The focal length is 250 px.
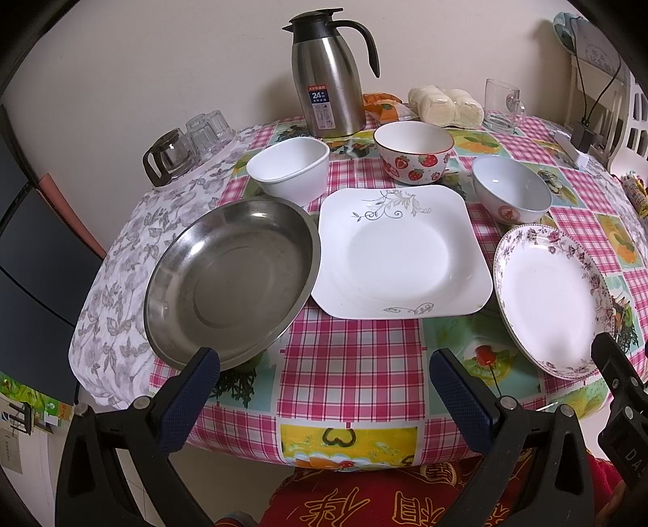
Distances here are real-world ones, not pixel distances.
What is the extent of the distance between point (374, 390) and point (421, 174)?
0.26 m

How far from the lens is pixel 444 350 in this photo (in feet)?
0.31

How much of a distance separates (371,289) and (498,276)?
12.6 centimetres

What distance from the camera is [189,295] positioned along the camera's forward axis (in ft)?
0.93

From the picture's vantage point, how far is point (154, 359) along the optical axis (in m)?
0.24

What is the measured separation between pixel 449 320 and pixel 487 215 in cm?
15.8

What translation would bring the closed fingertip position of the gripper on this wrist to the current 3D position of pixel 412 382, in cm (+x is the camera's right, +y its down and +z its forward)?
(7.2, 4.8, 4.8)

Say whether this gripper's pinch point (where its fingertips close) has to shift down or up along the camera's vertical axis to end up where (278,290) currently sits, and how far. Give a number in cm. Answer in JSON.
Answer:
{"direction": "up", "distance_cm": 2.2}

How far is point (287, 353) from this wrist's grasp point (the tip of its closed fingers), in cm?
9.7

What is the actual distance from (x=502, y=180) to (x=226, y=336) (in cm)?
38.9

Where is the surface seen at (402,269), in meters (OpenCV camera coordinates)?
(0.078, -0.009, 0.235)

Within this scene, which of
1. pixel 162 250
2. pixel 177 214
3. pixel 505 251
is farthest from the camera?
pixel 177 214

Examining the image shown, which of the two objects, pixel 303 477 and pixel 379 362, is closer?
pixel 379 362

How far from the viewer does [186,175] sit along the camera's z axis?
18.40 inches

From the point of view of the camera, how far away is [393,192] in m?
0.27

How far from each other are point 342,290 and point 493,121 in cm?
51.5

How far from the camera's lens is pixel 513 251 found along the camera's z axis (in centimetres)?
20.8

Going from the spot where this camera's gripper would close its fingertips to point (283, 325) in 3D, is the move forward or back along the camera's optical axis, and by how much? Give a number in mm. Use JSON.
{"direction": "forward", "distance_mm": 67}

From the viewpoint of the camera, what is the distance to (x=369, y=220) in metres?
0.28

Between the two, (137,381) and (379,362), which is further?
(137,381)

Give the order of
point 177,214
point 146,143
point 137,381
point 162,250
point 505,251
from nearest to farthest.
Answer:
point 505,251
point 137,381
point 162,250
point 177,214
point 146,143

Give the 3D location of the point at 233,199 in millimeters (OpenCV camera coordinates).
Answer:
(-147, -131, 377)

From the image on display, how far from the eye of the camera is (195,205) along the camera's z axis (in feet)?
1.32

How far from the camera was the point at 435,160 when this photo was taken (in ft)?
0.83

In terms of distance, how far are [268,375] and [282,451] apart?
0.234 feet

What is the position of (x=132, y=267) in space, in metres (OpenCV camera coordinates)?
(-0.346, -0.020, 0.355)

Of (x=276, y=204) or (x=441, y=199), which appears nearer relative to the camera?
(x=441, y=199)
